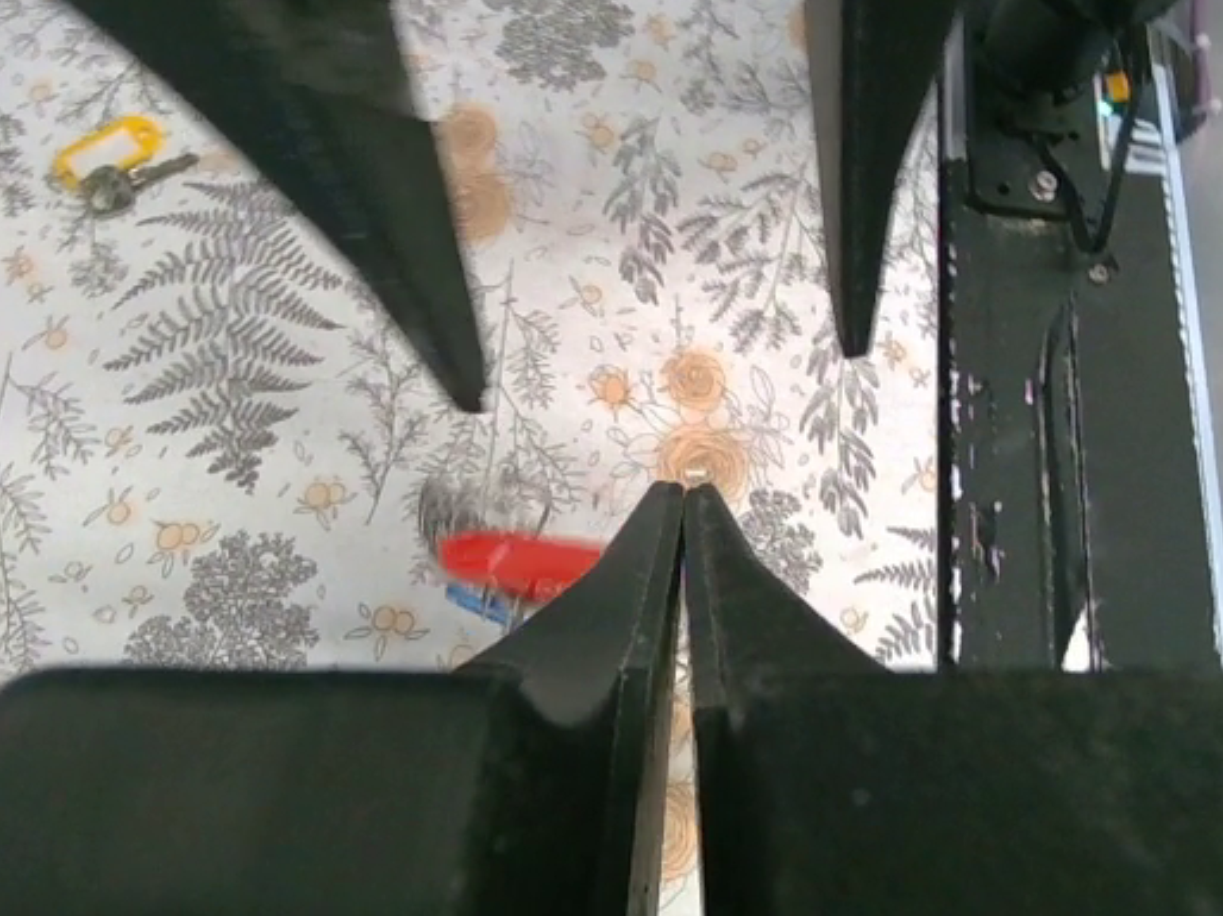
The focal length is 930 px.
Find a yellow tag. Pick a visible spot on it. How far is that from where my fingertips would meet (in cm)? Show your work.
Where the fingertips would meet: at (676, 496), depth ≈ 14.9 cm
Yellow tag: at (132, 141), depth ≈ 43.9 cm
Ahead = object depth - fingertip depth = 43.9 - 14.9 = 29.0 cm
Right of the fingertips ≈ -26.8 cm
Down from the fingertips ≈ -13.3 cm
Total distance = sqrt(ahead^2 + right^2 + down^2) = sqrt(29.0^2 + (-26.8)^2 + (-13.3)^2) = 41.7 cm
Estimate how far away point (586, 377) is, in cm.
42.3
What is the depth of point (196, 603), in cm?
37.1
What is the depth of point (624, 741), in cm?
5.4
